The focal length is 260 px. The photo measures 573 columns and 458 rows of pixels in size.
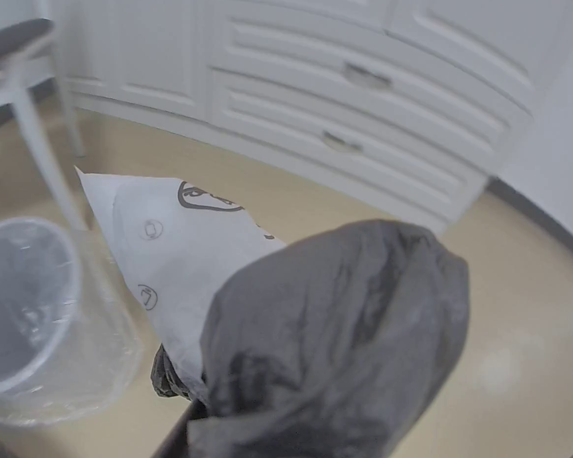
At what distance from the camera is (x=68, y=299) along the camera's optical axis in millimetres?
191

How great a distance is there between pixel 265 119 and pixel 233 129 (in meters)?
0.114

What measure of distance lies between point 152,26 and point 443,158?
0.853 metres

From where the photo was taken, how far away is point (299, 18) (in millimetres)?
474

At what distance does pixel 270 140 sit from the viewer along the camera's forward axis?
73.6cm

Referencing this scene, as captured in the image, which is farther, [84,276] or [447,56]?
[447,56]

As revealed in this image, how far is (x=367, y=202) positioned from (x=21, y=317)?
2.842 feet

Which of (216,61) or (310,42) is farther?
(216,61)

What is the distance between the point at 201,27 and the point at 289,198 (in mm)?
515

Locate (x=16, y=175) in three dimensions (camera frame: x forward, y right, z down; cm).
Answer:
(53.4, -85.5, -19.1)

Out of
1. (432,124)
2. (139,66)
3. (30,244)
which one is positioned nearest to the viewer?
(30,244)

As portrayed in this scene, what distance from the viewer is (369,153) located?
2.180 feet

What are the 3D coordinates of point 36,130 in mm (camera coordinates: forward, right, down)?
(273, -386, -165)

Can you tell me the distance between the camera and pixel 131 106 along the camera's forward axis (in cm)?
77.2

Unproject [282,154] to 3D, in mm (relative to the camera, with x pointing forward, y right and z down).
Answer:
(767, -8, -225)

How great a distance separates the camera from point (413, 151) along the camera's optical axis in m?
0.620

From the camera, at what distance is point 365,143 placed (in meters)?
0.650

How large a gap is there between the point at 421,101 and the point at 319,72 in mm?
240

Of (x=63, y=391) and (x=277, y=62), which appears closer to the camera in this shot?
(x=63, y=391)

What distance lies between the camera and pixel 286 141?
2.367 ft

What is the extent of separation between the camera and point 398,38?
1.490 ft

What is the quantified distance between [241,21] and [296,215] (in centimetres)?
50.3

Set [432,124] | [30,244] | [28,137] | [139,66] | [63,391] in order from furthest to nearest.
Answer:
[139,66]
[432,124]
[28,137]
[30,244]
[63,391]
